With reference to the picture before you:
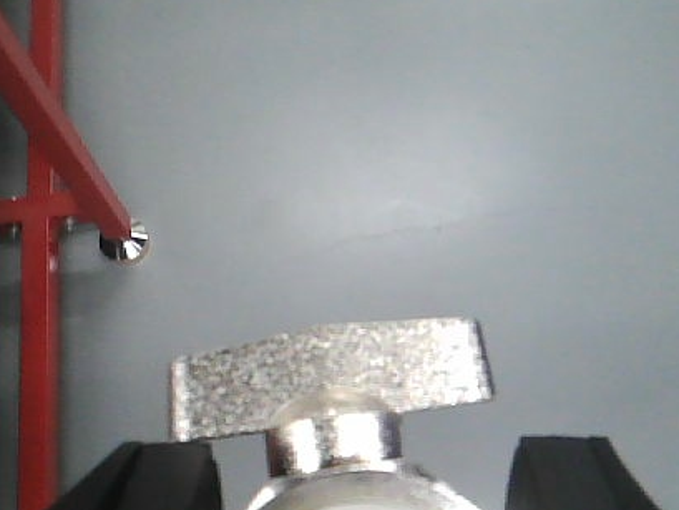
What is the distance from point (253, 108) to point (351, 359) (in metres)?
1.280

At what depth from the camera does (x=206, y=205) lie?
4.357 feet

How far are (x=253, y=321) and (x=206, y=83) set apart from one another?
465mm

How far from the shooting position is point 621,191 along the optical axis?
4.240 ft

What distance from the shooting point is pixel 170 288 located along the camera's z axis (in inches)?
49.71

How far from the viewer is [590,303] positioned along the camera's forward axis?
47.94 inches

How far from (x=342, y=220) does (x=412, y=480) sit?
3.924ft

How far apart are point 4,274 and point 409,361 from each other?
46.63 inches

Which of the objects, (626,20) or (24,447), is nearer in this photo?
(24,447)

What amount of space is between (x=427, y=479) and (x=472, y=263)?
3.779 ft

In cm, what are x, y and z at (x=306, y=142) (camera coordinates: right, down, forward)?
(-5.5, -18.8, 137.1)

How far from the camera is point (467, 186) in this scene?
4.297 feet

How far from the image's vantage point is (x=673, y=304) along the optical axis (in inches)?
47.51

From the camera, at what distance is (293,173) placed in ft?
4.412

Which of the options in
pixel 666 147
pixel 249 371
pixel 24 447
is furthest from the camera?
pixel 666 147

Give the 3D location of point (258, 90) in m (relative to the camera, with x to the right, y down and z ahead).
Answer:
(-0.141, -0.284, 1.429)

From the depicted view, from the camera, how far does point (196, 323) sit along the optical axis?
4.043 feet

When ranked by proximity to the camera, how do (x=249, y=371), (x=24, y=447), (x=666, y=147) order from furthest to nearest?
(x=666, y=147) > (x=24, y=447) > (x=249, y=371)

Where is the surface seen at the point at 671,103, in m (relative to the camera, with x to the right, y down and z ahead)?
(0.545, -0.248, 1.355)

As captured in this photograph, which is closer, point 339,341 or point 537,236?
point 339,341

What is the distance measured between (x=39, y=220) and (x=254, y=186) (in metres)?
0.333

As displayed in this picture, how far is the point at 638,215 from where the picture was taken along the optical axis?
127.3cm

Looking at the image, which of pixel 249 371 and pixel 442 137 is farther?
pixel 442 137
